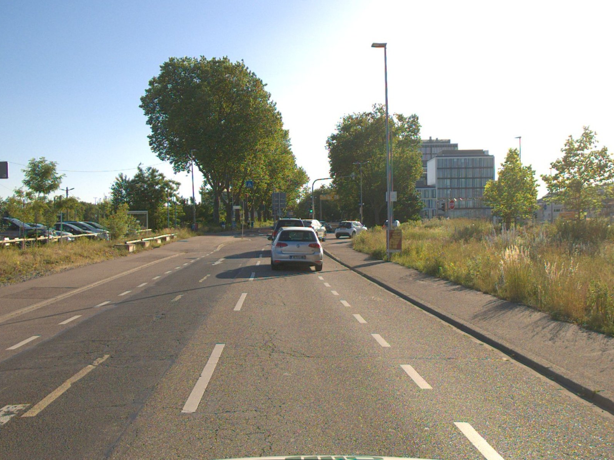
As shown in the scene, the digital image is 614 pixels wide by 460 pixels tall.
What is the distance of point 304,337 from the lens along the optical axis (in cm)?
870

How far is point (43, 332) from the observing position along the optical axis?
1005cm

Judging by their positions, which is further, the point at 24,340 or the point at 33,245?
the point at 33,245

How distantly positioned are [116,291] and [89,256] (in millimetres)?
12187

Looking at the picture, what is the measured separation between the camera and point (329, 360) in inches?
287

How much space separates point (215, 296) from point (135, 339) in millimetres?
4894

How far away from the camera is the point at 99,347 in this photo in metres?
8.30

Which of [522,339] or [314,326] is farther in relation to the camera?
[314,326]

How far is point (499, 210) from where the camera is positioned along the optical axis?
3954 centimetres

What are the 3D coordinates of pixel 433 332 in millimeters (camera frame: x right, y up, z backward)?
(1909, -1478, -9384)

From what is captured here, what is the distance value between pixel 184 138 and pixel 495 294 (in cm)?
7017

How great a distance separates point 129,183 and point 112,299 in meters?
49.0

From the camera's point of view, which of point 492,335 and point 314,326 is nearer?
point 492,335

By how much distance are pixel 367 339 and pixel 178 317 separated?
377 centimetres

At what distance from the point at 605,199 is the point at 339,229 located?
29.1 metres

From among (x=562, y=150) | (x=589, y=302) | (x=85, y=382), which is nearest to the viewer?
(x=85, y=382)

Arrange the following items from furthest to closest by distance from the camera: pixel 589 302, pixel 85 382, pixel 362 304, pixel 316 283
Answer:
pixel 316 283
pixel 362 304
pixel 589 302
pixel 85 382

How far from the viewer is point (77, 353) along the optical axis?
805 centimetres

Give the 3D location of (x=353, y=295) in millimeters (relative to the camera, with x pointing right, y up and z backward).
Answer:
(1087, -1455, -14420)

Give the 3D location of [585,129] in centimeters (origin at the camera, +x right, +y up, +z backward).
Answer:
(1287, 442, -2870)

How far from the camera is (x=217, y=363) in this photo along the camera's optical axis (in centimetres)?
704

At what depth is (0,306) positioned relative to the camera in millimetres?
13436

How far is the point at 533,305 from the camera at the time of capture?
1152 centimetres
